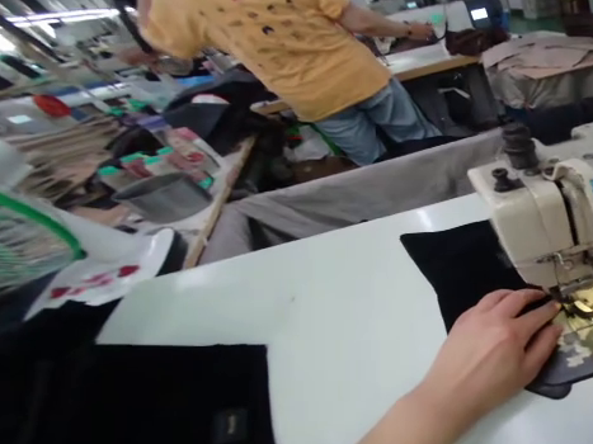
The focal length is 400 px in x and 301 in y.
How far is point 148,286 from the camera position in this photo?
0.756 metres

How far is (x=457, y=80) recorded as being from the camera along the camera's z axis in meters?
1.746

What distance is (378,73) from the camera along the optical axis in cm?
143.3

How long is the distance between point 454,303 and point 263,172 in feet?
4.545

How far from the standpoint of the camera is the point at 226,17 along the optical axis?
1366 millimetres

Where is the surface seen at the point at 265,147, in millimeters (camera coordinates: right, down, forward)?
(-100, -384, 1846)

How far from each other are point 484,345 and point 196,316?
401 mm

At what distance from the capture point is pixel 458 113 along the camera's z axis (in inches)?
77.72

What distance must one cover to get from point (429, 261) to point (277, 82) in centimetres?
127.0

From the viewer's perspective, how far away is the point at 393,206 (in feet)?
3.669

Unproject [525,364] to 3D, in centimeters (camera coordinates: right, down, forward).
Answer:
(16.3, 15.5, 27.9)

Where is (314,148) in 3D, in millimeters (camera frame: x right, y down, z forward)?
(65, -388, 1787)

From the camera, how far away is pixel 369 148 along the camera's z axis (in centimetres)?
173.3

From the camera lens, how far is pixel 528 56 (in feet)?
3.868

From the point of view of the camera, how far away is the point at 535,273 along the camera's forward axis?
0.826 feet
